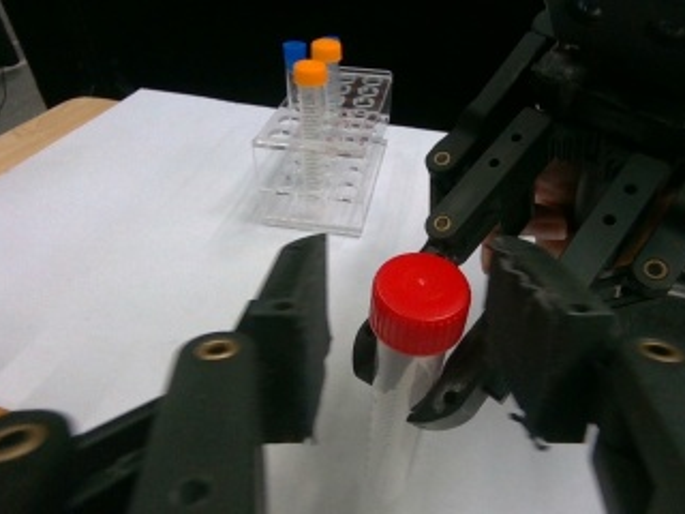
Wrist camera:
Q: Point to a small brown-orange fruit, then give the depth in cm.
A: not in view
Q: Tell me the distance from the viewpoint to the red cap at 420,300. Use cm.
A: approx. 9.5 cm
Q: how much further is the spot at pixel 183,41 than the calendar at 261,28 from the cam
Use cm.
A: not visible
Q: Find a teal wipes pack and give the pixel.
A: not found
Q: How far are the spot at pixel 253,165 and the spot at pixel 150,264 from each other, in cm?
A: approx. 14.8 cm
